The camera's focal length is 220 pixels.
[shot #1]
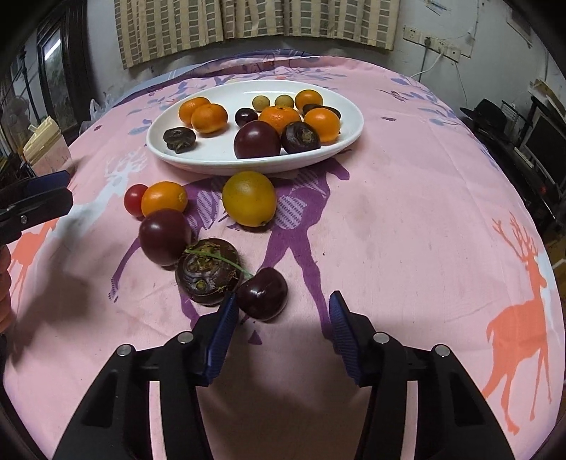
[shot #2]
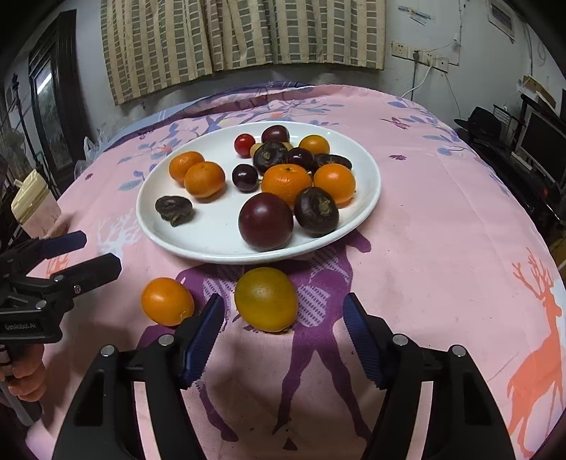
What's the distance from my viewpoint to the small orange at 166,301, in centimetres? 12.0 cm
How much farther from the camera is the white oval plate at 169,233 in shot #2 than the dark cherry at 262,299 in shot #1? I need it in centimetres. 7.3 cm
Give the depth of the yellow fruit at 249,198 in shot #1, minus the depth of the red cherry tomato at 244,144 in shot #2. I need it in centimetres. -11.9 cm
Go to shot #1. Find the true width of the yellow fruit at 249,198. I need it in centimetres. 3.8 cm
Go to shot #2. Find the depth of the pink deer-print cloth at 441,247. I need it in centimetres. 16.1 cm
